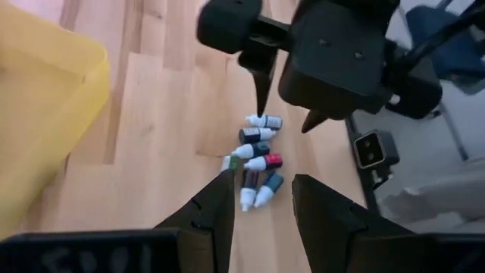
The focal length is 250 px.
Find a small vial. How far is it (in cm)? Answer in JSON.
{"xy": [270, 161], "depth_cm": 30.0}
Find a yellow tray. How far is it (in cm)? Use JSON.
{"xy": [54, 67], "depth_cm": 28.9}
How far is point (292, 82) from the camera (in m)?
0.13
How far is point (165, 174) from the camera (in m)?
0.28
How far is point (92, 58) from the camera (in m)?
0.26
